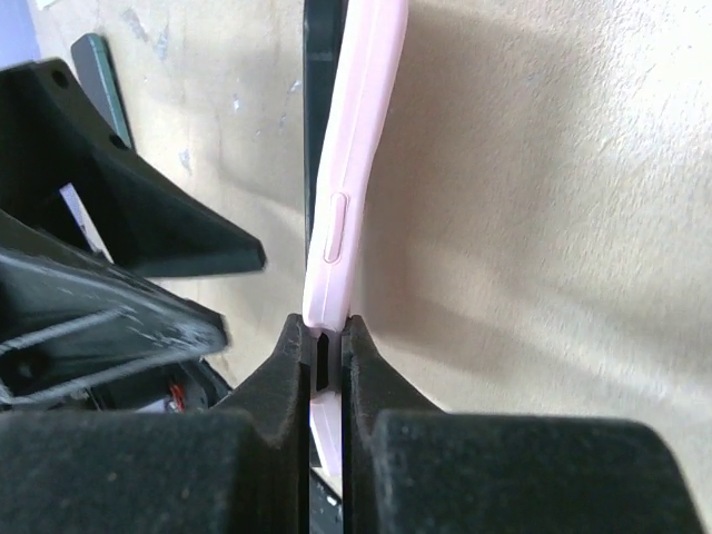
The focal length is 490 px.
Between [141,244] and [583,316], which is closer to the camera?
[583,316]

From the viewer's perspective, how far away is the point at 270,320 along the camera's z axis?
29.8 centimetres

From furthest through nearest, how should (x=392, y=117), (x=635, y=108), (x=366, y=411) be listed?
1. (x=392, y=117)
2. (x=635, y=108)
3. (x=366, y=411)

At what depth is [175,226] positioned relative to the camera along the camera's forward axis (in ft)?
0.671

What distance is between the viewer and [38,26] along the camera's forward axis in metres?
0.476

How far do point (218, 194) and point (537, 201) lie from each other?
0.206 m

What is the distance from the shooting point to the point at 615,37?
0.388ft

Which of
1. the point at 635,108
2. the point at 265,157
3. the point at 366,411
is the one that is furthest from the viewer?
the point at 265,157

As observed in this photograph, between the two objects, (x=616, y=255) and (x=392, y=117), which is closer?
(x=616, y=255)

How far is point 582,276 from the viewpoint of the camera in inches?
5.62

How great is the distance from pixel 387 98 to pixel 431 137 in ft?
0.215

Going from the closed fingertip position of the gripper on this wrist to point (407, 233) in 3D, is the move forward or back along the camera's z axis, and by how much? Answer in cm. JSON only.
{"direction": "forward", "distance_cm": 3.9}

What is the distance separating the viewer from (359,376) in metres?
0.094

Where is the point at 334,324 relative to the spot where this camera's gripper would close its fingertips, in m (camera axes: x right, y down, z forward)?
(0.003, -0.003, -0.023)

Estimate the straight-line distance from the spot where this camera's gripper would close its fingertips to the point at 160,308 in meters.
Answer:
0.055

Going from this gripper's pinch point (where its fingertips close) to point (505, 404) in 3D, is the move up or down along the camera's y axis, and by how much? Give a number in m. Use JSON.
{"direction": "down", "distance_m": 0.033}

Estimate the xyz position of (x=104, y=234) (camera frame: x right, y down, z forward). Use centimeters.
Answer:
(-11.3, -1.5, 21.1)

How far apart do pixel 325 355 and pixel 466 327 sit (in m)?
0.088

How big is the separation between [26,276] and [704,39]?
0.193m

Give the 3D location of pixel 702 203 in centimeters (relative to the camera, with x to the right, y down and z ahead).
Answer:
(8.1, -1.5, 11.6)

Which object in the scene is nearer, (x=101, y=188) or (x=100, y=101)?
(x=101, y=188)

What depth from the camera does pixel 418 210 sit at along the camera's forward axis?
7.11 inches

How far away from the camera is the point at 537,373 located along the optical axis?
0.164 meters

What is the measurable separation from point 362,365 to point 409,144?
3.88 inches

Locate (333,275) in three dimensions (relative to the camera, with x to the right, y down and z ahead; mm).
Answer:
(-6, 2, 121)

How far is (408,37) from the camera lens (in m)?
0.160

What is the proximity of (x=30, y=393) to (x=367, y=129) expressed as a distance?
0.152 metres
